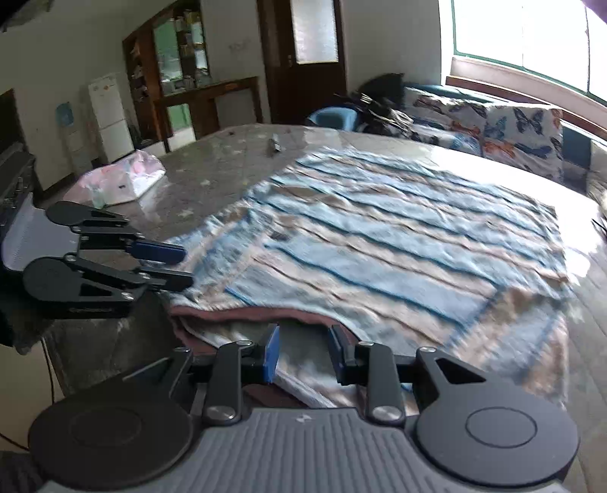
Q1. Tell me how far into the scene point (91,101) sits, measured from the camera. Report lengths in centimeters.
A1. About 273.7 cm.

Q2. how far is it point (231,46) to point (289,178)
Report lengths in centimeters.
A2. The distance is about 288.6 cm.

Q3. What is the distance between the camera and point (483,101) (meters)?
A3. The camera is 1.343 m from point (483,101).

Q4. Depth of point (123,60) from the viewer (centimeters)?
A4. About 300.2 cm from the camera.

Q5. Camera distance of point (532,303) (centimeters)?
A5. Somewhere near 17.5 cm.

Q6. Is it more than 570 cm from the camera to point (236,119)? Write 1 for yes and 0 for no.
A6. 0

